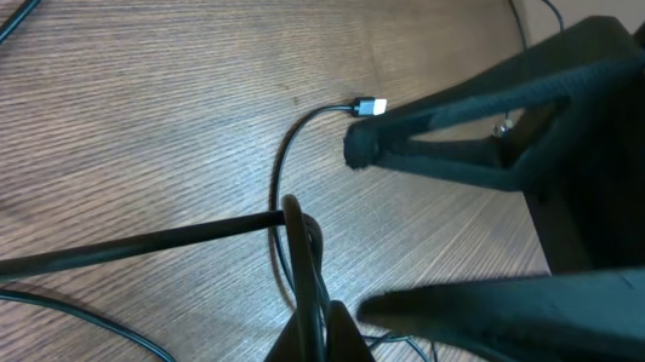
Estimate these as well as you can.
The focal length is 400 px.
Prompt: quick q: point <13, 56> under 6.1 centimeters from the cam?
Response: No.

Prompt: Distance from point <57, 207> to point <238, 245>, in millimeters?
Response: 85 millimeters.

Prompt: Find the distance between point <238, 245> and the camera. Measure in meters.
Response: 0.210 meters.

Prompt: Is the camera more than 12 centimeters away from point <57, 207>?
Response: Yes.

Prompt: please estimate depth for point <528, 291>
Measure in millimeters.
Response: 79 millimeters.

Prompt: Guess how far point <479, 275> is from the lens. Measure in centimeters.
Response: 42.1 centimeters.

